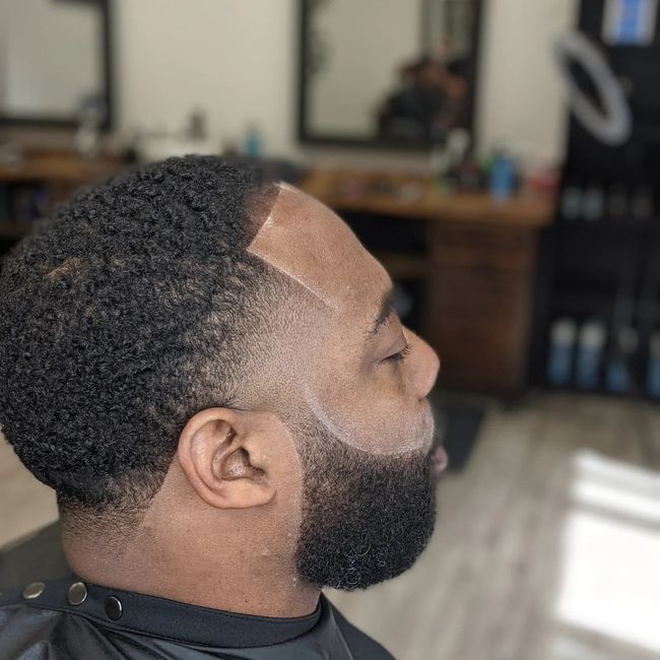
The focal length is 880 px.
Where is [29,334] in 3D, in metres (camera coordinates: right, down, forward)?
(-0.24, 0.00, 0.71)

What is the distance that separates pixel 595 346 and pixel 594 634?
1.51m

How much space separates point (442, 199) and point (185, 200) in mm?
2635

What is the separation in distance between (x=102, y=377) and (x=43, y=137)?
11.9ft

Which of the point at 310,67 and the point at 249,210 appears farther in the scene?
the point at 310,67

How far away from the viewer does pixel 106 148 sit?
3873 mm

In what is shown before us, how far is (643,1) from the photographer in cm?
308

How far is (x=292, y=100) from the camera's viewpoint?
12.1 ft

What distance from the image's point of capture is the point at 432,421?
0.85 m

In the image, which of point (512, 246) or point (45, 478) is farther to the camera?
point (512, 246)

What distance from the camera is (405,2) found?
132 inches

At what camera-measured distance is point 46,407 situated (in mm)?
715

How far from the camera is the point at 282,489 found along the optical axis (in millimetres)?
744

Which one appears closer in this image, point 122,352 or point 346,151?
point 122,352

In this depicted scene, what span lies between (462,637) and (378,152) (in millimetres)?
2133

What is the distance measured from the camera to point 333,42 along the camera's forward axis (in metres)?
3.49

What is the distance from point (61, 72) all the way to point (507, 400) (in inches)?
93.7

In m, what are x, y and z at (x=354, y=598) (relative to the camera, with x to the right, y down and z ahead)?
(0.06, 0.68, 2.22)

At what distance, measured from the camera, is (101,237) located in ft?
2.34

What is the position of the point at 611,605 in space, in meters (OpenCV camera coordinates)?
(0.72, 0.70, 2.25)

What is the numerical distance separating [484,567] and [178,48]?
8.31 feet
